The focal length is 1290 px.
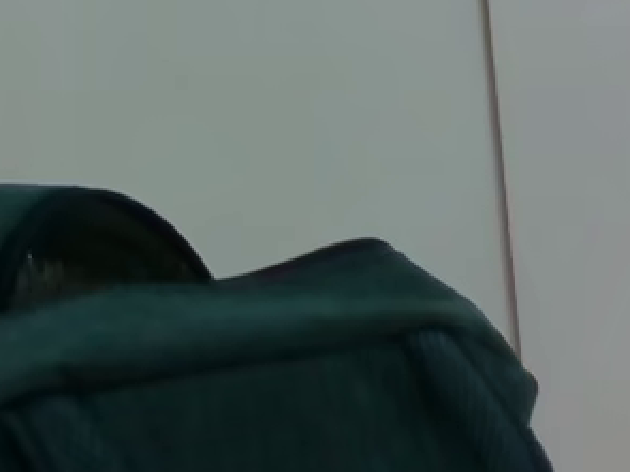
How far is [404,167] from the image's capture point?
1.997ft

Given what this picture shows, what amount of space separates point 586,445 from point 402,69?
0.185 metres

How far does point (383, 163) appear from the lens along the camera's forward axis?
2.018 feet

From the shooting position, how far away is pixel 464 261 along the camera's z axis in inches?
23.50

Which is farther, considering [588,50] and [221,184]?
[221,184]

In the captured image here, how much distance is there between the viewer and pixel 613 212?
555 mm

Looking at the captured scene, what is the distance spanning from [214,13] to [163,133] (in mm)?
71

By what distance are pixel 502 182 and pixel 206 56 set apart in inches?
6.95

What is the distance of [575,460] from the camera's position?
1.890 ft

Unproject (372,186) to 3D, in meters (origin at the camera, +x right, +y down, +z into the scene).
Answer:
(0.027, -0.023, 0.619)

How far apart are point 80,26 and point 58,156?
0.248 ft

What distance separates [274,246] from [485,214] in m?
0.117

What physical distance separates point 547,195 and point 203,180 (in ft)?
0.620

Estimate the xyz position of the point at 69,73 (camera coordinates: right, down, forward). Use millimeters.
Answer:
(-138, -92, 717)

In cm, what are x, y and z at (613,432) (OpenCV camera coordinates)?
(12.5, 8.2, 56.5)

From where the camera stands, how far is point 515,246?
1.903 feet

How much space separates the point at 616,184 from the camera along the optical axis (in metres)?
0.553

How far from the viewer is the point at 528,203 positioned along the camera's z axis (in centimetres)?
57.5

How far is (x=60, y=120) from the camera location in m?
0.725
